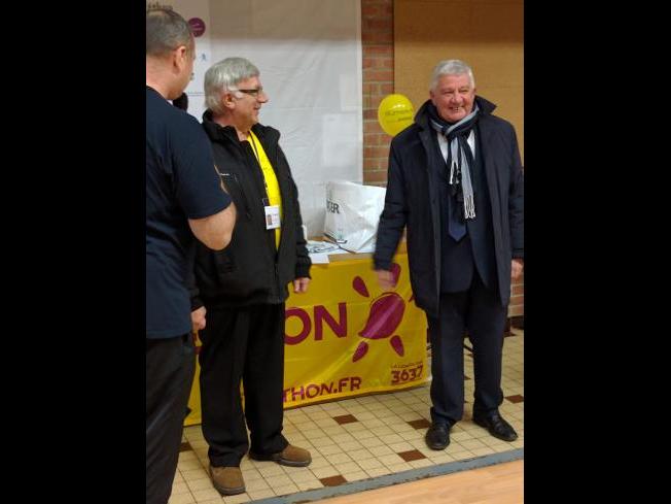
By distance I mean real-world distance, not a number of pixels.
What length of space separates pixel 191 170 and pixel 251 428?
5.62 ft

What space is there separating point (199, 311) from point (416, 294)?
1155 millimetres

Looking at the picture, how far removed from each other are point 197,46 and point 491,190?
1.80 m

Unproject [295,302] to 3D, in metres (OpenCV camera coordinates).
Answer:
(-0.19, 0.25, 3.99)

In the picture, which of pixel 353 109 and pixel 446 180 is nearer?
pixel 446 180

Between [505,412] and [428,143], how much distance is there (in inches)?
55.4

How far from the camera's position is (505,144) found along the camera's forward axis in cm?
352

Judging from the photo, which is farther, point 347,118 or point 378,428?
point 347,118

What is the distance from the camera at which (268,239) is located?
3.14 metres

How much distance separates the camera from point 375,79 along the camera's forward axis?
4.71 metres

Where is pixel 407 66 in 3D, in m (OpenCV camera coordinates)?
(0.42, -1.08, 4.75)

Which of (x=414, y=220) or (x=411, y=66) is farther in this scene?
(x=411, y=66)

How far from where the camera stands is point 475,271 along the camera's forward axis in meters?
3.54

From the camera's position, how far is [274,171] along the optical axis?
10.6 feet

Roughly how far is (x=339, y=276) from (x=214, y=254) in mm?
1161

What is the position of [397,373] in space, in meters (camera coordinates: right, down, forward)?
(0.33, 0.64, 4.29)

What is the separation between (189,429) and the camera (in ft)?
12.7

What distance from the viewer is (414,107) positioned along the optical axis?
4.76m

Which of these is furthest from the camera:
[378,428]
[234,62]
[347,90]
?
[347,90]

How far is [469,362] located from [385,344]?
834 millimetres

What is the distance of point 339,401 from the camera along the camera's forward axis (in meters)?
4.20

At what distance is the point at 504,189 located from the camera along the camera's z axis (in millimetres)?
3498

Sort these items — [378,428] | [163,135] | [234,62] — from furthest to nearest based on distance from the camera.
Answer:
[378,428] > [234,62] > [163,135]
